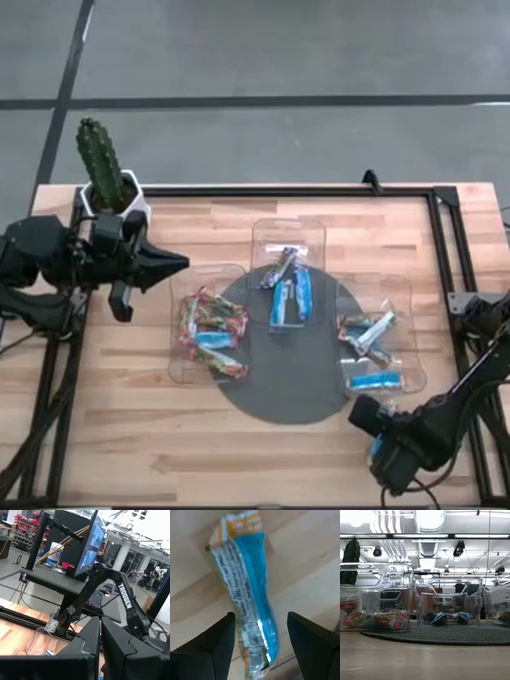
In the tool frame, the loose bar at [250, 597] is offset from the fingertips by 1.0cm to the left, 1.7cm up and 0.1cm back.
